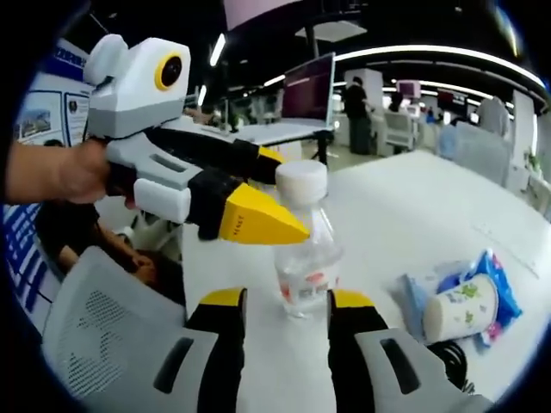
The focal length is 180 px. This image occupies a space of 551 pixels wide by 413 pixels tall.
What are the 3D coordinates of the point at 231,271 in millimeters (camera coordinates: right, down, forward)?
(-82, 97, 267)

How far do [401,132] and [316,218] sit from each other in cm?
274.0

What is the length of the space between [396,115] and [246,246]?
2.673m

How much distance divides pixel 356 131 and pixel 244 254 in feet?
11.056

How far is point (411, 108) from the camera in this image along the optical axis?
7.353 ft

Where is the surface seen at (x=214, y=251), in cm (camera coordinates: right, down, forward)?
(-12.5, 7.6, 31.1)

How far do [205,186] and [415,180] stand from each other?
2.010 feet

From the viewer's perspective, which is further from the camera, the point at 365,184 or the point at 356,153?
the point at 356,153

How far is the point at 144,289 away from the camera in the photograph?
6.46 inches

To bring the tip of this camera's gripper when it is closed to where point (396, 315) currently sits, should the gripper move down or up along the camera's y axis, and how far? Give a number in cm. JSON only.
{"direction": "down", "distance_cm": 7.5}

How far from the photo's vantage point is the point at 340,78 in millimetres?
4202

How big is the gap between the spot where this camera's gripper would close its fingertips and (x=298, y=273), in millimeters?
12

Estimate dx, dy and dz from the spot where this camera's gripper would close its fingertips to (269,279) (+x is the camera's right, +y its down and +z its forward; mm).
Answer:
(-31, 44, 121)

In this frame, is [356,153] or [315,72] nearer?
[315,72]

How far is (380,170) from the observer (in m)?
0.556

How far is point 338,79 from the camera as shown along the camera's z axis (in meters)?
4.216

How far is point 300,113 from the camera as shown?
1.908 feet

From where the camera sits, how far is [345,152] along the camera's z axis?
3.555 meters

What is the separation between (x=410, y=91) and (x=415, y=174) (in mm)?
2932

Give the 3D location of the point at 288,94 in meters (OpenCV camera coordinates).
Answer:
(0.022, -0.472, 0.639)

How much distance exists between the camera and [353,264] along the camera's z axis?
0.827ft

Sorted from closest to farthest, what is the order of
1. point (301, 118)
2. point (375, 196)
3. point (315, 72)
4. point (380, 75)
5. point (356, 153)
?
point (375, 196) < point (315, 72) < point (301, 118) < point (356, 153) < point (380, 75)

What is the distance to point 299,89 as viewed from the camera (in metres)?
0.565

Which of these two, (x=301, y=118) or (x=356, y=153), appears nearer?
(x=301, y=118)

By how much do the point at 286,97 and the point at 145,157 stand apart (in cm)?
74.2

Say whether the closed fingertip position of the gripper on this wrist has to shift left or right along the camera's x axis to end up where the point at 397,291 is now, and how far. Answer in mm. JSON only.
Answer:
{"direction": "right", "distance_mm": 143}

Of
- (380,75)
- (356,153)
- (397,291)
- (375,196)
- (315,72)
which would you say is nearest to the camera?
(397,291)
